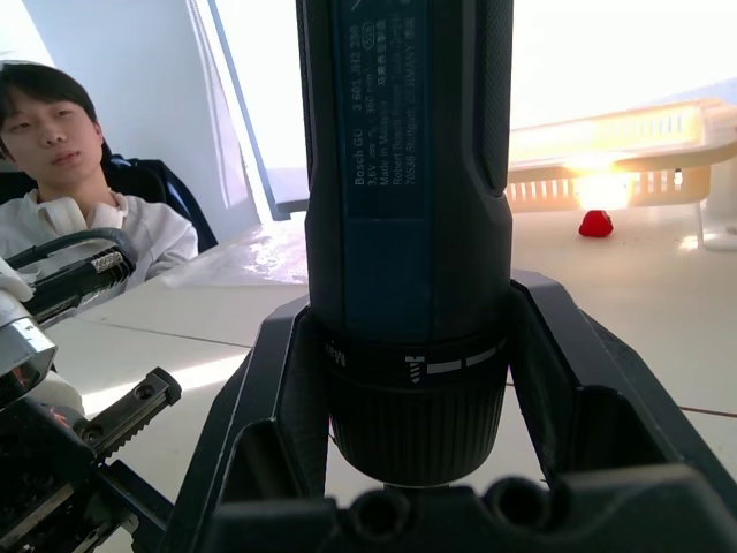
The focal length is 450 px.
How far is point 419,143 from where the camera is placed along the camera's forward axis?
0.215 ft

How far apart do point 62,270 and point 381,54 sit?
0.111 m

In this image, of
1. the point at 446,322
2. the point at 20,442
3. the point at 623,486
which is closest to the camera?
the point at 623,486

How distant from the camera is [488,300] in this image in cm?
7.5

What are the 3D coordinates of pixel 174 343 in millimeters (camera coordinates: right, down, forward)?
(-207, 73, 470)

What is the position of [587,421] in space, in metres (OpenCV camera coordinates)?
(0.030, 0.020, 0.062)

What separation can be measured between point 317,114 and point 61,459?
123 millimetres

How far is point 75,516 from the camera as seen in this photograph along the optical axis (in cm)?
12.9

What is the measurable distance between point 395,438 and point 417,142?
0.053 meters

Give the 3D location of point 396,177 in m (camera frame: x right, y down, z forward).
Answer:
(0.004, -0.015, 0.068)

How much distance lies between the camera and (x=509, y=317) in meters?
0.082

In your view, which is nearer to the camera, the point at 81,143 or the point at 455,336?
the point at 455,336

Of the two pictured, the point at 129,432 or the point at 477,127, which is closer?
the point at 477,127

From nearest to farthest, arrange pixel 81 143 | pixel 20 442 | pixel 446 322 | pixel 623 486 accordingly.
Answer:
pixel 623 486
pixel 446 322
pixel 20 442
pixel 81 143

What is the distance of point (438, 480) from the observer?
0.089 meters

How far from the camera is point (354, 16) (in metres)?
0.063

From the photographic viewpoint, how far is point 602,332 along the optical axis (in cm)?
6.8

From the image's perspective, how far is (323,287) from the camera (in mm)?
79

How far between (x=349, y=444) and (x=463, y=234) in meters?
0.051

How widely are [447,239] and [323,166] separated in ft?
0.074

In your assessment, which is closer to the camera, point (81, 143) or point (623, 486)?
point (623, 486)

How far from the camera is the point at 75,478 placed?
12.5cm

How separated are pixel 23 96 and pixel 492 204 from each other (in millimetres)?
1016
